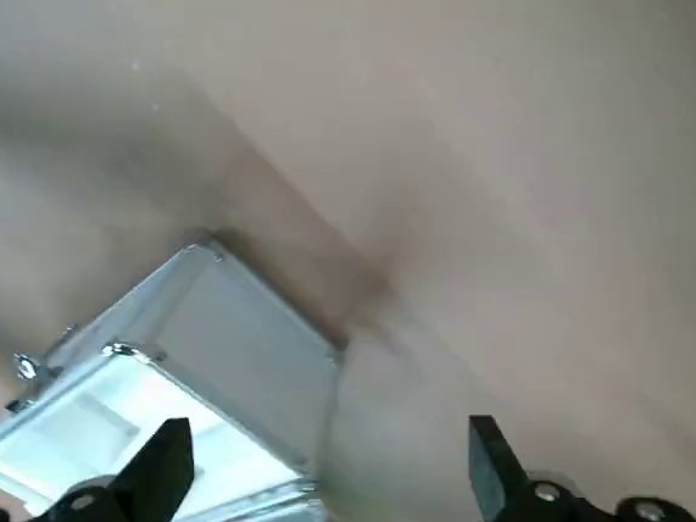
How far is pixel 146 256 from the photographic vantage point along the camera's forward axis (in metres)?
0.380

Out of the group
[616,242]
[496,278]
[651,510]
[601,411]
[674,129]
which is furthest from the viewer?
[601,411]

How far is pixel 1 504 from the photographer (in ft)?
2.361

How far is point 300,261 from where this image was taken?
358 mm

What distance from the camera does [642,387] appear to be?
0.374m

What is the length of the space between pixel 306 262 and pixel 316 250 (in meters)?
0.014

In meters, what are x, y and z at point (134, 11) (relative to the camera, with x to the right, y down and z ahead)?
(-0.122, -0.143, 0.271)

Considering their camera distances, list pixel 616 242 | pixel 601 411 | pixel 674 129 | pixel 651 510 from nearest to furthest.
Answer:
pixel 651 510
pixel 674 129
pixel 616 242
pixel 601 411

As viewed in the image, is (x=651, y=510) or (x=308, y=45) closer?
(x=651, y=510)

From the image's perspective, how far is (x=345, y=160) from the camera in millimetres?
303

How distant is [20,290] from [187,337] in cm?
24.9

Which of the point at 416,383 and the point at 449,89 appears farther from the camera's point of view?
the point at 416,383

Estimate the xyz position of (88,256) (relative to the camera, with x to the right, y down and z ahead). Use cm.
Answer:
(-21.3, -0.4, 39.1)

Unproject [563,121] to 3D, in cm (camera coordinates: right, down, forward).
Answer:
(12.4, -8.0, 26.5)

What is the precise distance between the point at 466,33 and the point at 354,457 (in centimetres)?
41.9

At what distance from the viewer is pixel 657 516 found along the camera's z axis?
0.283ft

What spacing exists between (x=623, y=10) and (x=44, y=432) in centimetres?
48.5

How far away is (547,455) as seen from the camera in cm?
44.4

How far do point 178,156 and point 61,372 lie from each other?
0.160 metres

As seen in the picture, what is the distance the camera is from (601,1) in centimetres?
22.8

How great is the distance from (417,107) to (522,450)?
0.345m

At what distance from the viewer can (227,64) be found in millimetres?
279

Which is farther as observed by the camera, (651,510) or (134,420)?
(134,420)
